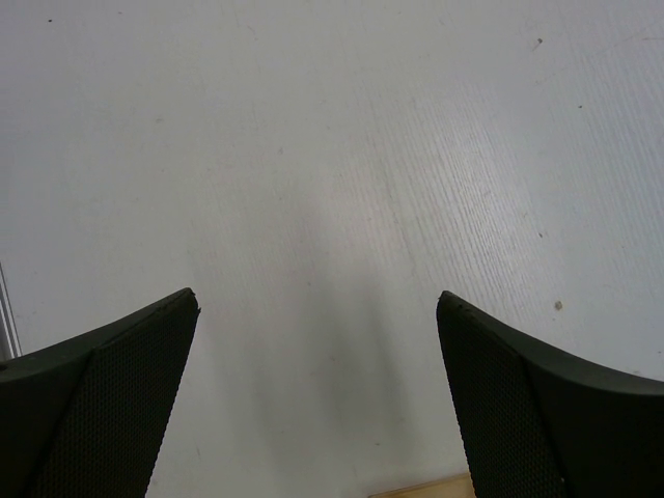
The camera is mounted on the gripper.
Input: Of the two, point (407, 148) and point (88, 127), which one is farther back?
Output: Point (88, 127)
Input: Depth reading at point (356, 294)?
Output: 0.338 meters
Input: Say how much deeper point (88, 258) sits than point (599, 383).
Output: 0.313 meters
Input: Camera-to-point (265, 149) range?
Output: 0.354 meters
